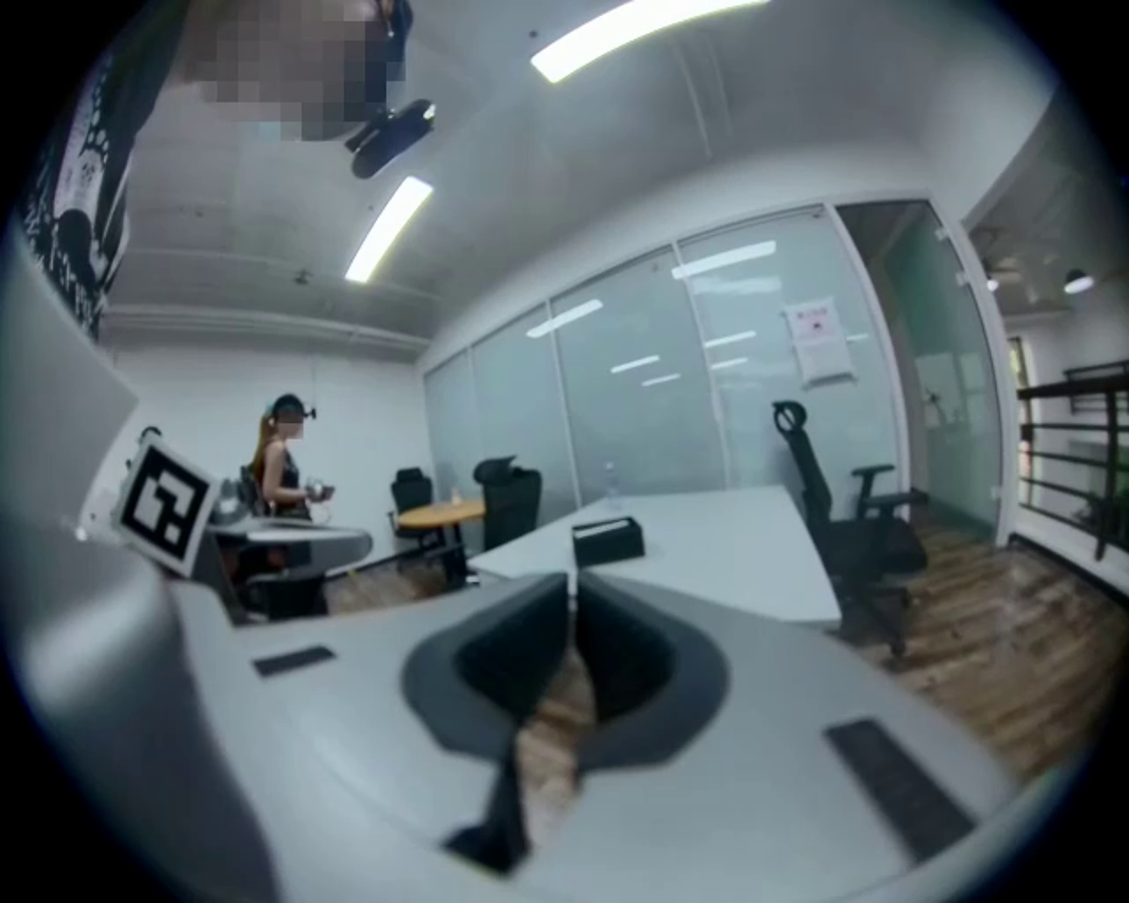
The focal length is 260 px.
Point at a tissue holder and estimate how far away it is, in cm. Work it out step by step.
Location: (605, 542)
Edge pixels: (574, 547), (642, 535)
Size in pixels = √((642 − 574)² + (547 − 535)²) = 69 px
Real size ≈ 19.1 cm
Depth = focal length × real size / size in pixels = 260 × 19.1 / 69 = 72.0 cm
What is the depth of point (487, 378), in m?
2.549
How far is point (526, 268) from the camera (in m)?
2.204
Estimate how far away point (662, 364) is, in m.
1.634
